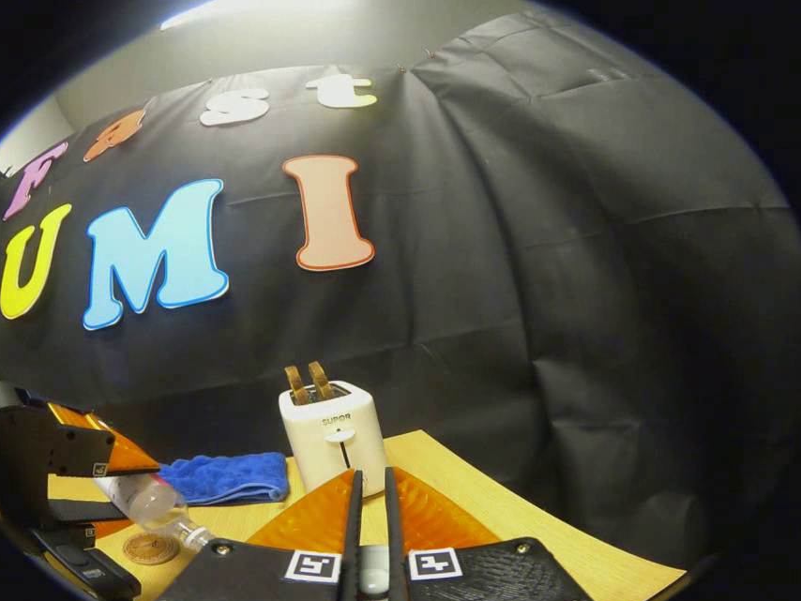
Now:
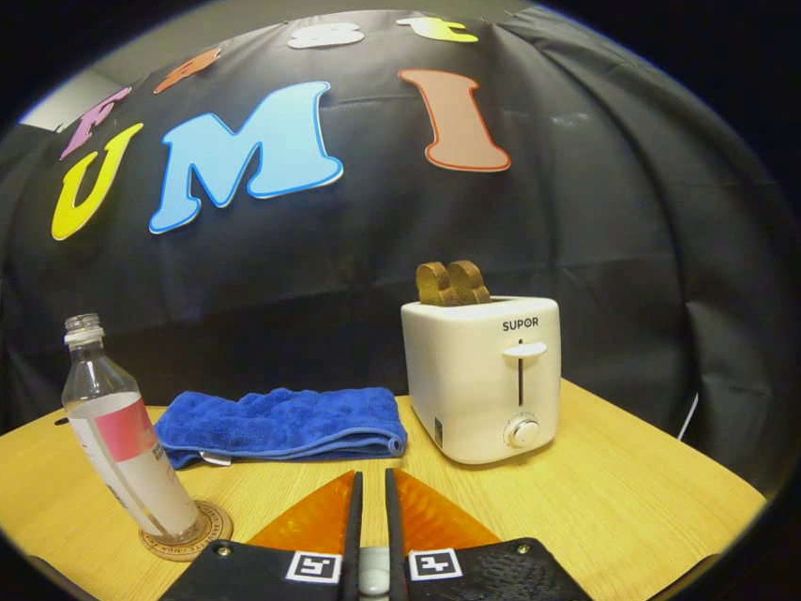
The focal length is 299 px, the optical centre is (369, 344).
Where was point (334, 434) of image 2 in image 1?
[235, 488]
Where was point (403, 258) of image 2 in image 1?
[282, 353]
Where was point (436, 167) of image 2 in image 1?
[306, 270]
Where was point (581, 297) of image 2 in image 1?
[436, 367]
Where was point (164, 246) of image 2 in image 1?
[97, 340]
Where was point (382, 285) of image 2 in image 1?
[265, 377]
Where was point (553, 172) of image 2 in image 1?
[415, 254]
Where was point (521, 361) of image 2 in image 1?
[341, 443]
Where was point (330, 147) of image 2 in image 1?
[220, 259]
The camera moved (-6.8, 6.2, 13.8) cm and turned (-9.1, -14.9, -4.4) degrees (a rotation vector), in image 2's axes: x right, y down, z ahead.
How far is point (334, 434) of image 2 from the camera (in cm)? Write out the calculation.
In image 1: (235, 488)
Lens distortion: too large to triangulate
Depth by eye ~ 28.1 cm
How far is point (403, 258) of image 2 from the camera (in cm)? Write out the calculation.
In image 1: (282, 353)
Lens distortion: too large to triangulate
Depth by eye ~ 40.0 cm
